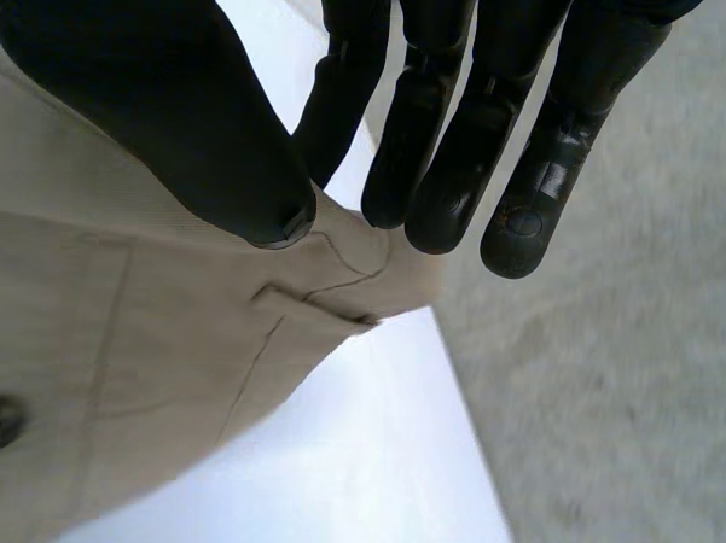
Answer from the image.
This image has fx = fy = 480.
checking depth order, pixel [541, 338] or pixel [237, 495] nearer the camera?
Pixel [237, 495]
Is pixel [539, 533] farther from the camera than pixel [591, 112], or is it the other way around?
Pixel [539, 533]
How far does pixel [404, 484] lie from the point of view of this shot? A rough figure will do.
40 cm
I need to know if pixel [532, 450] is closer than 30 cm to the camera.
No
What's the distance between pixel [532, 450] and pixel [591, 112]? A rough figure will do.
49 cm
